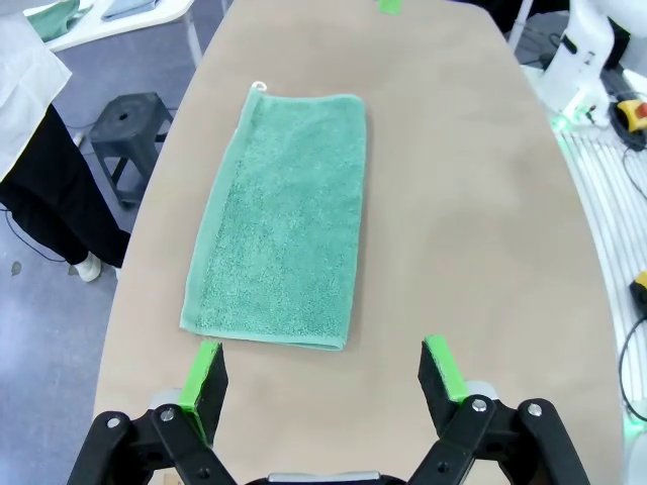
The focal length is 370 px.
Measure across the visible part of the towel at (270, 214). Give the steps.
Real size ≈ 18.4 cm
Opposite edges: (206, 206), (359, 225)
Apparent size = √((359 - 206)² + (225 - 206)²) = 154 px
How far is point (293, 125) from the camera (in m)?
0.482
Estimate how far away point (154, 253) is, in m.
0.401
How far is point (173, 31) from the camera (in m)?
2.246
